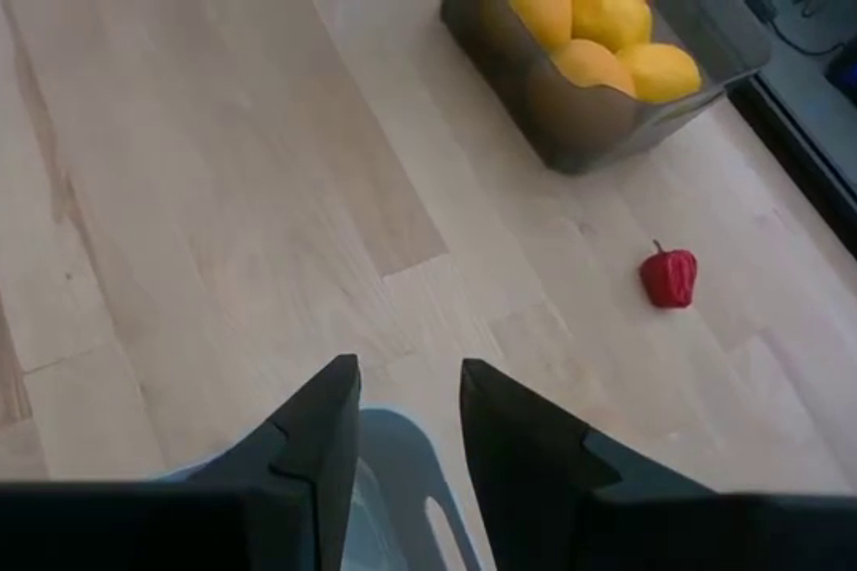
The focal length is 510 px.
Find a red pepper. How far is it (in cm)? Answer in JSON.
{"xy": [668, 272], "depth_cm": 32.2}
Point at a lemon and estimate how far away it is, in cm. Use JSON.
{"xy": [587, 64], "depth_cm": 31.8}
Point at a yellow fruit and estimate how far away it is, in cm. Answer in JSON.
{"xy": [661, 65], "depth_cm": 33.9}
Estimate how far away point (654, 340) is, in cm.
32.4
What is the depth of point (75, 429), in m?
0.24
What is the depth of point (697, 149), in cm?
39.4
